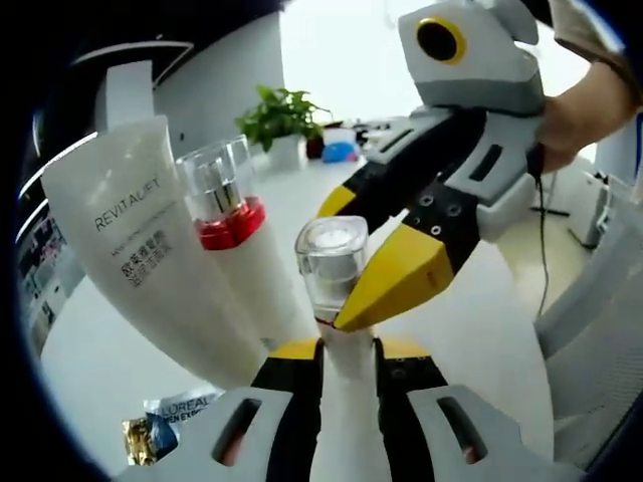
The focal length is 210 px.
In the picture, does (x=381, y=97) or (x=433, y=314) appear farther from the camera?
(x=381, y=97)

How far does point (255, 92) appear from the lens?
5.804 feet

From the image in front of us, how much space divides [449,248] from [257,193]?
1.930 ft

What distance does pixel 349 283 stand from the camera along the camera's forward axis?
8.4 cm

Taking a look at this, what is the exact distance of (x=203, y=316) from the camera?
0.07 m

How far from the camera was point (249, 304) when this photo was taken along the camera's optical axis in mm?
104

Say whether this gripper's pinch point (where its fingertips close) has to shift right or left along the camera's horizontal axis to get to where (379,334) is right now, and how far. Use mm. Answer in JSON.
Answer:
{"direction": "right", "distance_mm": 35}

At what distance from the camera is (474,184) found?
0.07m

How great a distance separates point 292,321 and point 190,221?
0.10 metres

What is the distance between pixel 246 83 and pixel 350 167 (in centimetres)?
219.3

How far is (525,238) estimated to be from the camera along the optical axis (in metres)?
0.26

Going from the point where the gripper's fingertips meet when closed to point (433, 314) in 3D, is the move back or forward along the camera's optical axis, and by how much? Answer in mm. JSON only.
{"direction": "forward", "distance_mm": 58}

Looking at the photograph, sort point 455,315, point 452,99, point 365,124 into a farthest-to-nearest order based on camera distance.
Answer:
point 365,124 > point 455,315 > point 452,99

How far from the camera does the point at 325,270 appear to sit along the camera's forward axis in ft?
0.26

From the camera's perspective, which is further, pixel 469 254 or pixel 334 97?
pixel 334 97

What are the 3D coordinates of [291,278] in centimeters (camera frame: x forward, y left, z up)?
(24.9, 6.1, -3.8)

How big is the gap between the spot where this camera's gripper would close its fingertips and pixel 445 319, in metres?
0.11

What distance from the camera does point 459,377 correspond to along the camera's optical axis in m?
0.13

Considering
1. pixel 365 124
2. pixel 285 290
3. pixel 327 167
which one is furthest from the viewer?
pixel 365 124

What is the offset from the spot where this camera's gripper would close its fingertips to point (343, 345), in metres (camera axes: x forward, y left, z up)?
(-0.023, -0.003, 0.000)

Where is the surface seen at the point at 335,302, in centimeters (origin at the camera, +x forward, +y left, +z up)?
(8.5, 0.3, -2.3)

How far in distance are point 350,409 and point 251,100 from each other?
2.66 metres

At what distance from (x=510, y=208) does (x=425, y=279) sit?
0.04m

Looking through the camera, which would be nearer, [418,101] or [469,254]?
[469,254]

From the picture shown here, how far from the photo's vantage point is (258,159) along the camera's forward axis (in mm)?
1190

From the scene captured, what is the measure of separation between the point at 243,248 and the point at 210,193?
1.23 inches

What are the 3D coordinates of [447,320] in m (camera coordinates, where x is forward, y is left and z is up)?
(0.173, -0.097, -0.068)
